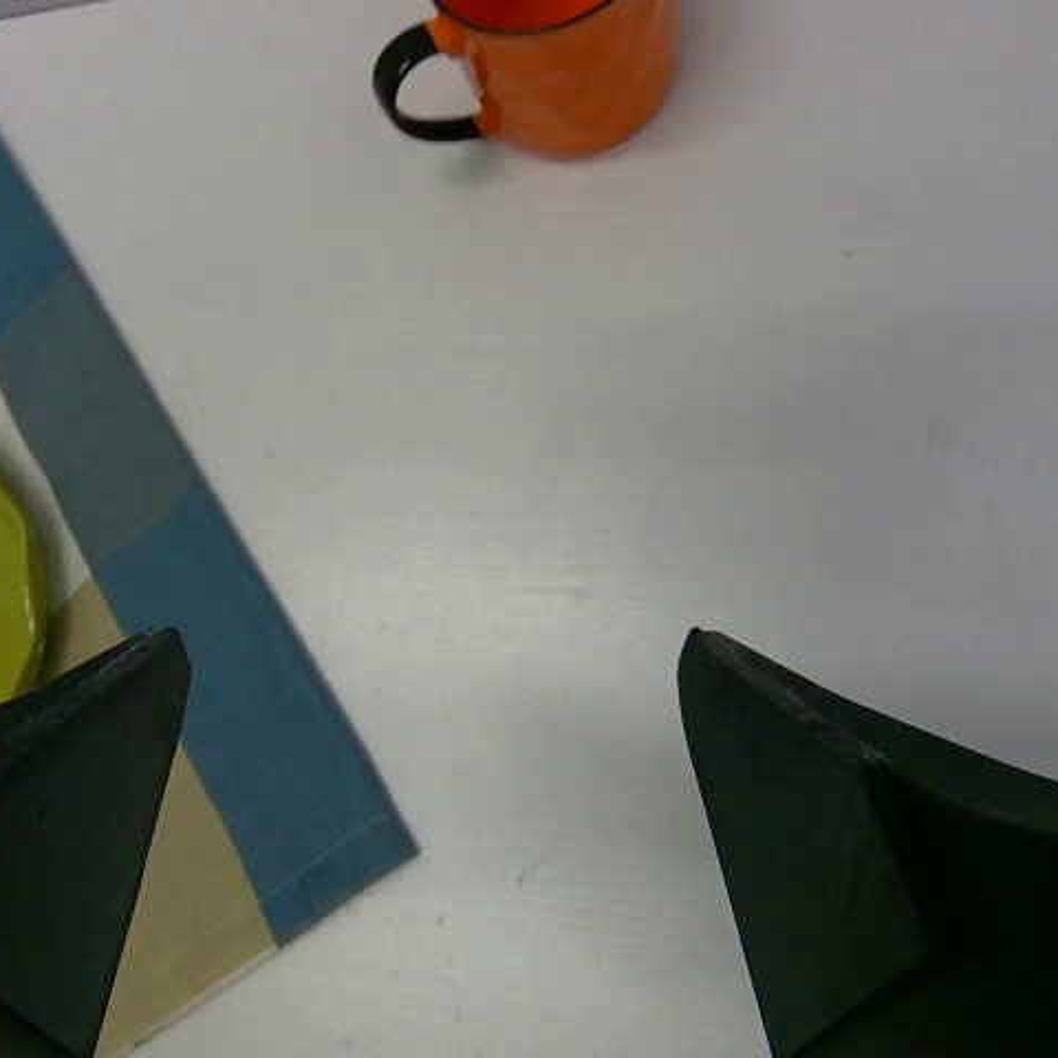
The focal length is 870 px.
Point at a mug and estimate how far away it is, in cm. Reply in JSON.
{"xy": [569, 76], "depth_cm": 30.4}
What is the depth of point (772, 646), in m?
0.311
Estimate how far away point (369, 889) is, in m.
0.340
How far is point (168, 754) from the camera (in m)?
0.141
